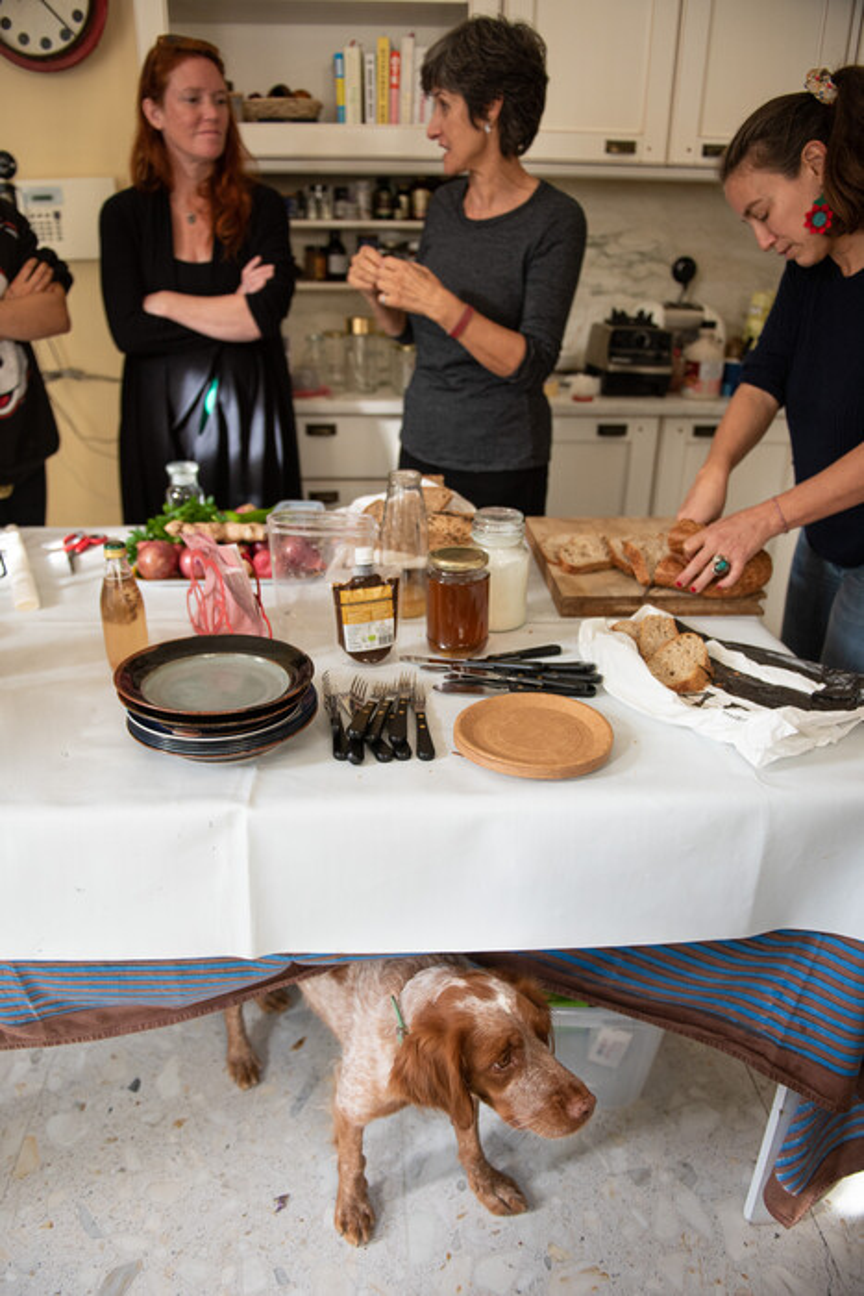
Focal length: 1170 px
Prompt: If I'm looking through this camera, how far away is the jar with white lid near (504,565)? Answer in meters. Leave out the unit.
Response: 1.67

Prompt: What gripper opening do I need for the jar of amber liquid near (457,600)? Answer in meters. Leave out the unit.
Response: 0.08

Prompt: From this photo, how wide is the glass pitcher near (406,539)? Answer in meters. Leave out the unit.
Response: 0.07

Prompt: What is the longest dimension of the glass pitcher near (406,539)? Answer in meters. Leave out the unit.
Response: 0.22

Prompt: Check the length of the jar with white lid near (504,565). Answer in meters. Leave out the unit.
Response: 0.17

